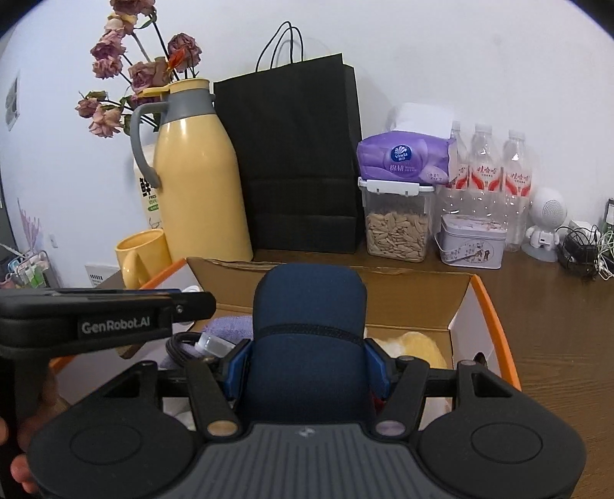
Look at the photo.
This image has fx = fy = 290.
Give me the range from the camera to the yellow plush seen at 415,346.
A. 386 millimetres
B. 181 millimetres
B
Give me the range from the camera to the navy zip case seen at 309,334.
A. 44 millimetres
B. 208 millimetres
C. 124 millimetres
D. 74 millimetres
C
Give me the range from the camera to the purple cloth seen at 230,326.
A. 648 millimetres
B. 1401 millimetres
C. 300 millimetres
C
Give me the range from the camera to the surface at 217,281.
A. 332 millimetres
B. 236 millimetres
A
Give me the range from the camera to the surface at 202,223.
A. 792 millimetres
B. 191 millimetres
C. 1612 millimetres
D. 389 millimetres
D
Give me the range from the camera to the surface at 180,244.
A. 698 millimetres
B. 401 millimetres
B
